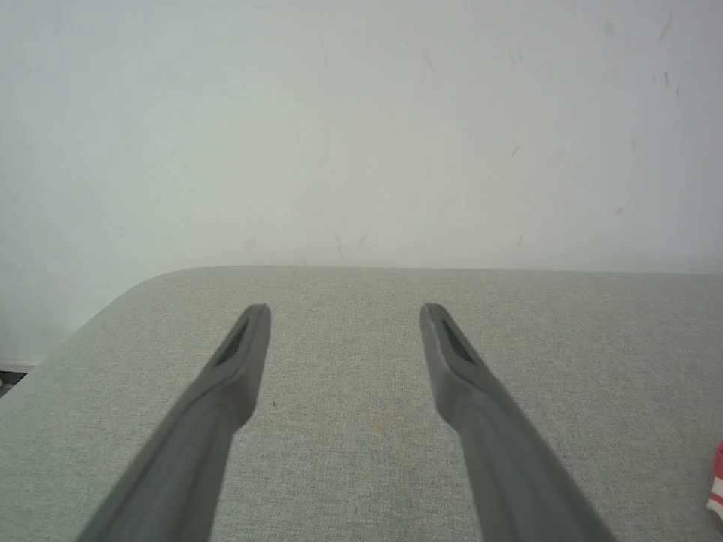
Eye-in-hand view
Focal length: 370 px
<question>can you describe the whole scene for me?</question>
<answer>two grey gripper fingers reach in from the bottom of the photo over a mostly bare, grey fabric-like surface. behind it is a pale wall with a few scuffs and marks. a bit of something red and white pokes in at the right edge, and there's a small dark patch at the far left.</answer>
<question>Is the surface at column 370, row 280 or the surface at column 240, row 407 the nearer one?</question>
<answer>The surface at column 240, row 407</answer>
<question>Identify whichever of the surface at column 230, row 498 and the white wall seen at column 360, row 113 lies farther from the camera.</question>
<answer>The white wall seen at column 360, row 113</answer>
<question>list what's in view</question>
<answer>two gripper fingers, grey surface, white wall, part of a red and white object, small dark patch at the left</answer>
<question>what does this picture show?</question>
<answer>it shows a gripper's two open fingers over a nearly empty grey surface in front of a plain, scuffed white wall.</answer>
